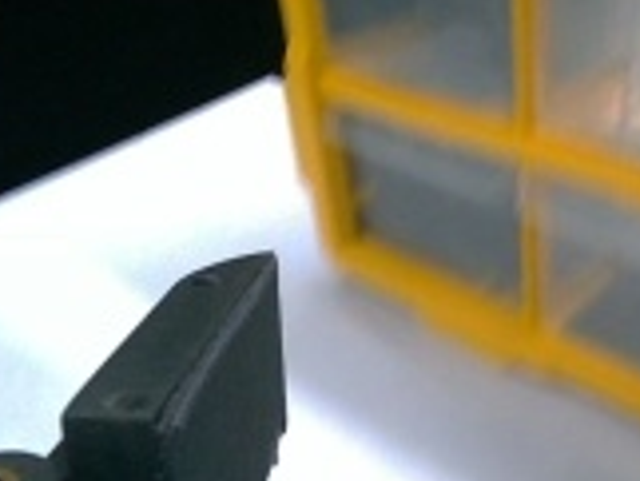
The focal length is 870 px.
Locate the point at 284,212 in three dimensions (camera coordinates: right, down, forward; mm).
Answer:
(-19, -17, 542)

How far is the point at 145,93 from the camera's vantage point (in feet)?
4.116

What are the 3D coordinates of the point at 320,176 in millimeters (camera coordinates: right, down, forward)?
(2, -31, 437)

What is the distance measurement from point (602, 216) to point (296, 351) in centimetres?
17.9

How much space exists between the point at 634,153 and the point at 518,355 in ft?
0.393

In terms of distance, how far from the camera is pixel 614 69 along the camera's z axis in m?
0.283

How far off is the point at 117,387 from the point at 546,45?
0.836ft

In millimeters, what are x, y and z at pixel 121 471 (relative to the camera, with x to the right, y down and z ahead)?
(-16, 19, 75)

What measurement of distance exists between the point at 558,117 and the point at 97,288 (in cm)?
29.5

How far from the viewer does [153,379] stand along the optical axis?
0.260 feet

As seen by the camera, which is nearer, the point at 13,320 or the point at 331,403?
the point at 331,403

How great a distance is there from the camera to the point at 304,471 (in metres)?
0.364

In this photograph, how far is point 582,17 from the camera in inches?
11.12

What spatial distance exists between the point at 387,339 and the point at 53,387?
162mm

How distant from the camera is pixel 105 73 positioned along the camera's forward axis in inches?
47.74

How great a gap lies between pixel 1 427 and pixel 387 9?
257 millimetres

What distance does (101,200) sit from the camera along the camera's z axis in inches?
23.27

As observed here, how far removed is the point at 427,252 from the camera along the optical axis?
42.1 centimetres

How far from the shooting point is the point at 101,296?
1.640 ft
